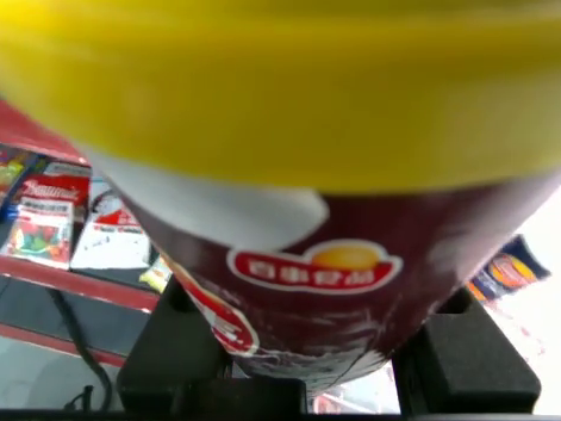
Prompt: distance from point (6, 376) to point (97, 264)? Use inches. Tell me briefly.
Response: distance from point (6, 376) to point (97, 264) is roughly 23.3 in

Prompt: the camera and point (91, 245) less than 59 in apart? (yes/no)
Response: Yes

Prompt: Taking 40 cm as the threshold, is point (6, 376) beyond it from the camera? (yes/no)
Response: Yes

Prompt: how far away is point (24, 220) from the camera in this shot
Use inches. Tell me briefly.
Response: The estimated depth of point (24, 220) from the camera is 27.3 in.

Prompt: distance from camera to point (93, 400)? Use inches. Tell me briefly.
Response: The distance between the lens and point (93, 400) is 38.7 in.

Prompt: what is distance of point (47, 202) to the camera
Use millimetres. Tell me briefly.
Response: Point (47, 202) has a depth from the camera of 699 mm.

